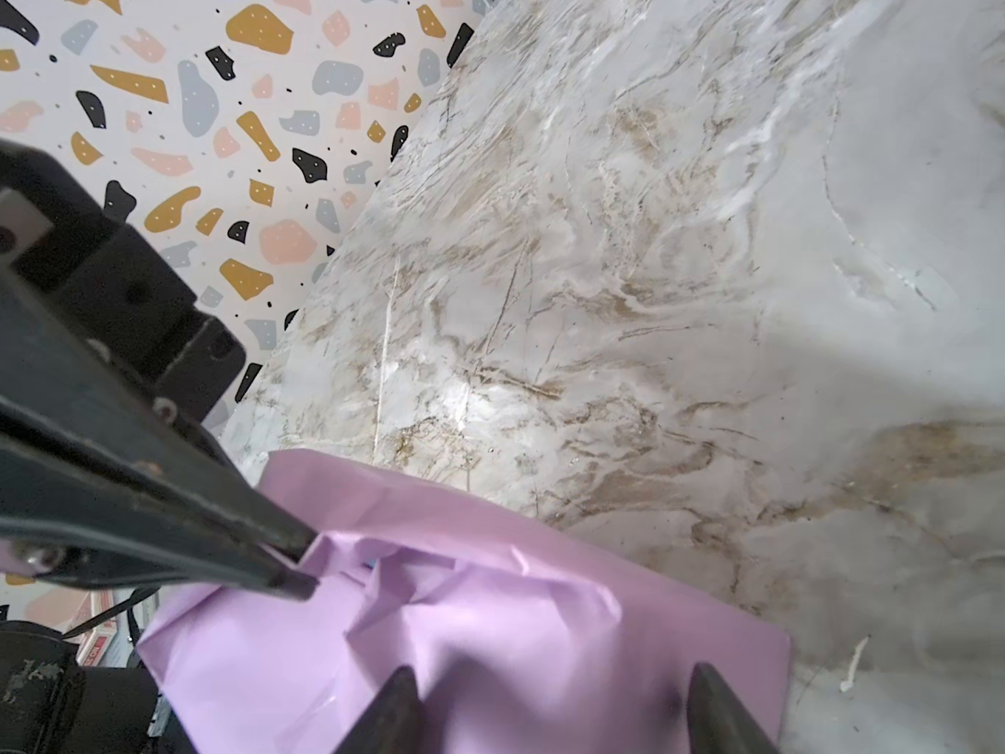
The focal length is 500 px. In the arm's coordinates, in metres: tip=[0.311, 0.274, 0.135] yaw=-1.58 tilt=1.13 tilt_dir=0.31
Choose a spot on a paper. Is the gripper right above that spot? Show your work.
Paper: at (470, 628)
Where the gripper would land: (549, 690)
Offset right in the image ≈ -0.008 m
Offset up in the image ≈ 0.009 m
Image right, in the arm's axes = (cos(yaw), sin(yaw)) = (cos(-1.58), sin(-1.58)) = (-0.009, -1.000)
Image up, in the arm's axes = (-sin(yaw), cos(yaw)) = (1.000, -0.009)
Move = offset right × image right + offset up × image up = -0.008 × (-0.009, -1.000) + 0.009 × (1.000, -0.009) = (0.009, 0.008) m
Goal = tip + move = (0.311, 0.274) + (0.009, 0.008) = (0.320, 0.282) m
Distance to move = √(0.009² + 0.008²) = 0.012 m
Lined up (within 0.02 m)? 0.012 < 0.02, so yes
